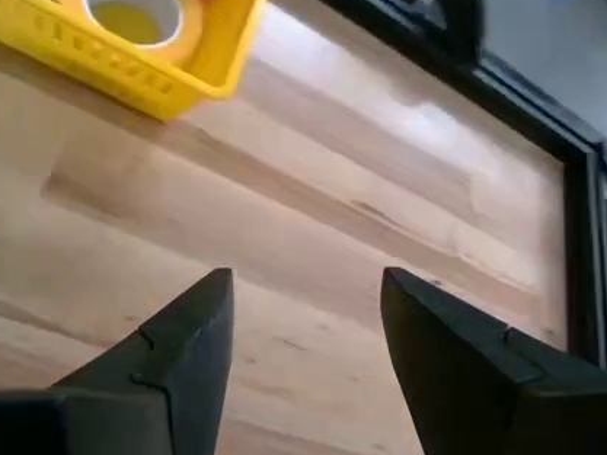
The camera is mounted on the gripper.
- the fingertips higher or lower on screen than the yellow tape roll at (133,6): lower
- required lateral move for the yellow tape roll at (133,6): left
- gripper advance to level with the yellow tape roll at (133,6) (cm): 14.0
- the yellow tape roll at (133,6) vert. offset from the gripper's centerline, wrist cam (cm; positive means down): -6.6
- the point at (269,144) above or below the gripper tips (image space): above
